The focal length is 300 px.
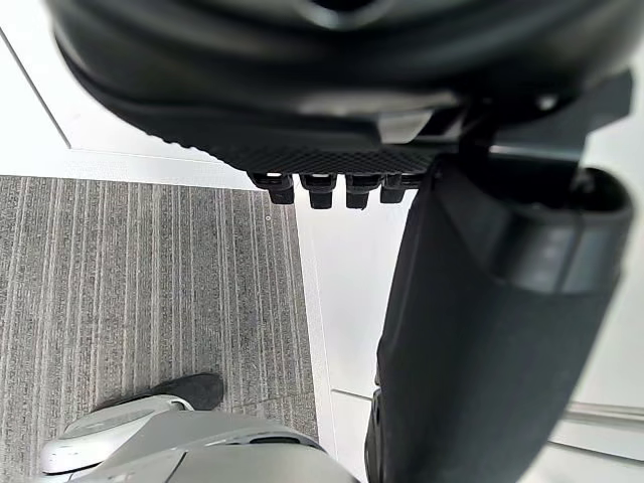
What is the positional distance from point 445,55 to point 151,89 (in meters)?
0.046

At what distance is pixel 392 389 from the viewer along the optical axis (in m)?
0.064

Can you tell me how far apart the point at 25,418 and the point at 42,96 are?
468 mm

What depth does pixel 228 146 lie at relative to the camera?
63 mm

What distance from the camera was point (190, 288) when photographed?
1.883ft

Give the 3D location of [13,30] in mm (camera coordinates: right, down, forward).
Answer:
(-322, -226, 282)

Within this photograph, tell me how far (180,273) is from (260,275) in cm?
14.8

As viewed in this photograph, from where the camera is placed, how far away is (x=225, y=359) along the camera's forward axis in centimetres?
56.4

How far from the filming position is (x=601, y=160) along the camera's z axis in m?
0.150

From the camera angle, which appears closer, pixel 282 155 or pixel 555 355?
pixel 555 355

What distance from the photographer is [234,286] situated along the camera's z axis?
1.973 ft

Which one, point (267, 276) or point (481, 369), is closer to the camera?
point (481, 369)

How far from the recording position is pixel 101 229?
0.549 meters

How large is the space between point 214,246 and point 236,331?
17.7cm

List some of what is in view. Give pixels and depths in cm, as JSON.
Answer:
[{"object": "grey striped floor", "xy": [141, 282], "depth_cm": 55.0}]

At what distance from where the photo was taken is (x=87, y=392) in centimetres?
48.6

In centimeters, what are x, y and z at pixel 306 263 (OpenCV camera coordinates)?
(-6.1, 1.3, 62.6)
